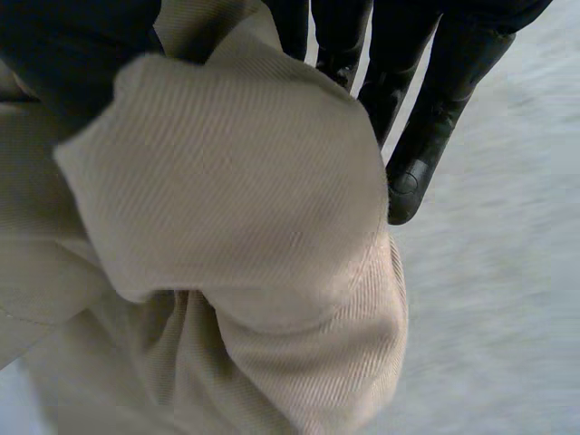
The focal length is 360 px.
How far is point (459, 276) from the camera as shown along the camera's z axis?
1.511ft

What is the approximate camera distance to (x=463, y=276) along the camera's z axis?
18.06 inches

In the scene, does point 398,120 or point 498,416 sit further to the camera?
point 398,120

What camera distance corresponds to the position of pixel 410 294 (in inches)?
18.53

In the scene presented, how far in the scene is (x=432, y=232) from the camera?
479mm

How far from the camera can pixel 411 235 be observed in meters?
0.485

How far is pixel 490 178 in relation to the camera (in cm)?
47.2

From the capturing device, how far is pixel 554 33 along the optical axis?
48.5 centimetres

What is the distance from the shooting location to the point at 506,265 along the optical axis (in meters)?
0.449

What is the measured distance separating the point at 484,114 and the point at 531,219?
155 millimetres

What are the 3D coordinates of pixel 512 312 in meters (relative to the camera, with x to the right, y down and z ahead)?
(0.279, 0.121, 0.437)

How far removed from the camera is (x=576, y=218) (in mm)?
438

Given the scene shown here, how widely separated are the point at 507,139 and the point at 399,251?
0.209m

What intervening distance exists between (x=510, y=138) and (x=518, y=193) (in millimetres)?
77

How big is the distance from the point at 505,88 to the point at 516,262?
239mm

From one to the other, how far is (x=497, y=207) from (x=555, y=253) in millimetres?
84

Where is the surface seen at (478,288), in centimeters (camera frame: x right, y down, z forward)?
(24.3, 9.4, 45.2)

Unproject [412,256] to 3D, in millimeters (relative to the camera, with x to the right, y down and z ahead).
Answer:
(169, 57, 479)

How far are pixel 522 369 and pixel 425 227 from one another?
0.664 ft
